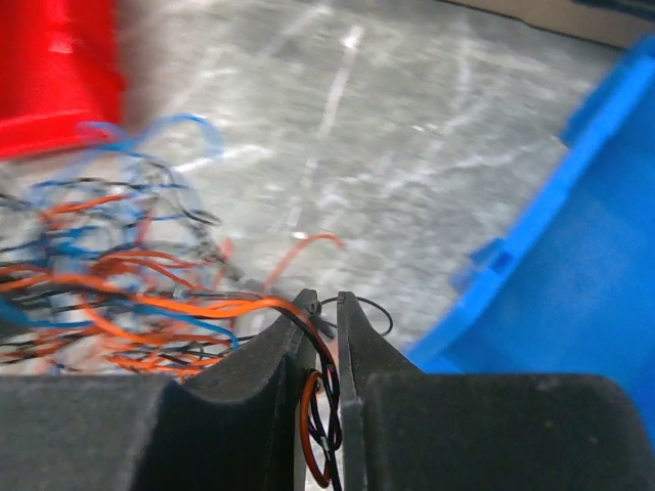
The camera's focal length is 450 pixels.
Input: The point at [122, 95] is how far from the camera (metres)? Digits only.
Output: 0.368
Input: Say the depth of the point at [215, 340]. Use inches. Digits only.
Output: 13.0
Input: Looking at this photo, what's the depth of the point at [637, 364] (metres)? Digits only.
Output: 0.293
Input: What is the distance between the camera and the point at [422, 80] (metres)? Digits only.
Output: 0.342
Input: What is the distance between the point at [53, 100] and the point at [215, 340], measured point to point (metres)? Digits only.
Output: 0.243
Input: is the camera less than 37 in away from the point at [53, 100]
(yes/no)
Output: yes
